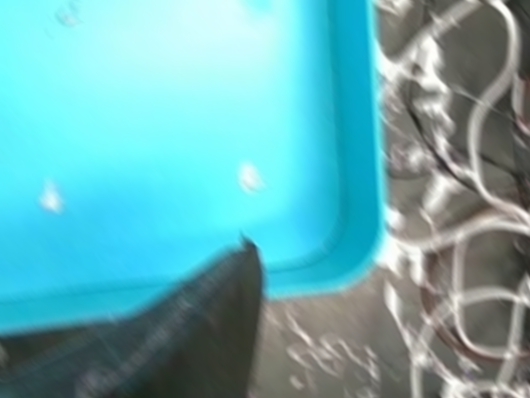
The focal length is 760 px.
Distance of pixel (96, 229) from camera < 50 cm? Yes.
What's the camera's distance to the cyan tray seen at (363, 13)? 23.2 cm.
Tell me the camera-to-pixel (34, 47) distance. It's about 26.8 cm away.
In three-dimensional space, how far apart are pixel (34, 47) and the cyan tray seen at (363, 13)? I get 11.3 cm.
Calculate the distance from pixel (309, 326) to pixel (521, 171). Estimated: 10.8 cm.
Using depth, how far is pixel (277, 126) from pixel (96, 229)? They're about 7.3 cm apart.
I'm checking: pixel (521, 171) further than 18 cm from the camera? Yes.
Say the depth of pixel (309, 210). I'd say 28.6 cm.
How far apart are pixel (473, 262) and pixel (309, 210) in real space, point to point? Straight line: 7.3 cm.
